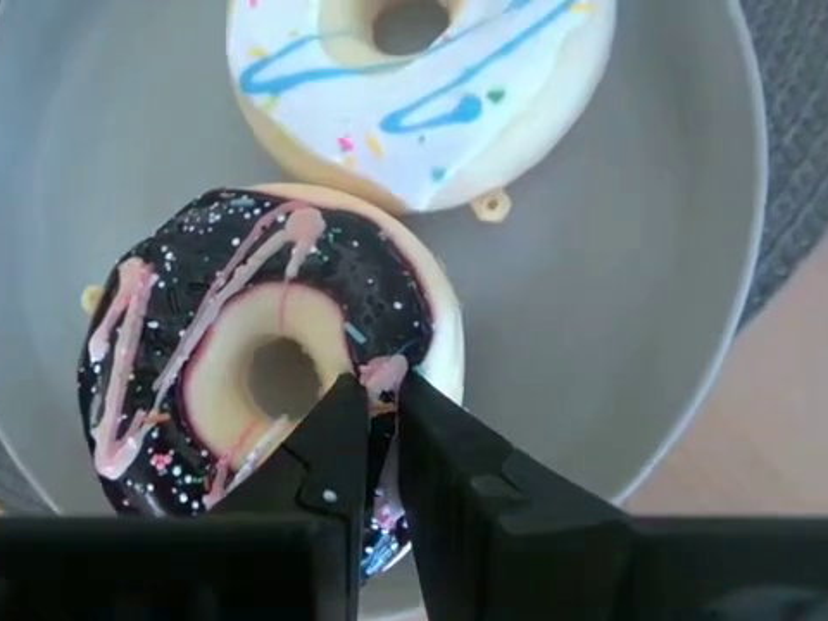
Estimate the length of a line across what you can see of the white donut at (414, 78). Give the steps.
Physical span ≈ 7.1 cm
Edge pixels: (242, 109), (583, 109)
Span in the image = 583 - 242 = 341 px
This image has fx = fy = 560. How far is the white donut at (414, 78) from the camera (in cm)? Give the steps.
Depth = focal length * physical span / span in the image = 560 * 7.1 / 341 = 11.7 cm
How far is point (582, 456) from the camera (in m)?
0.118
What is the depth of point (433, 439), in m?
0.079
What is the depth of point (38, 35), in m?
0.163
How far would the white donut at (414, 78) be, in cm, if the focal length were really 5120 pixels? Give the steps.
Depth = focal length * physical span / span in the image = 5120 * 7.1 / 341 = 106.6 cm
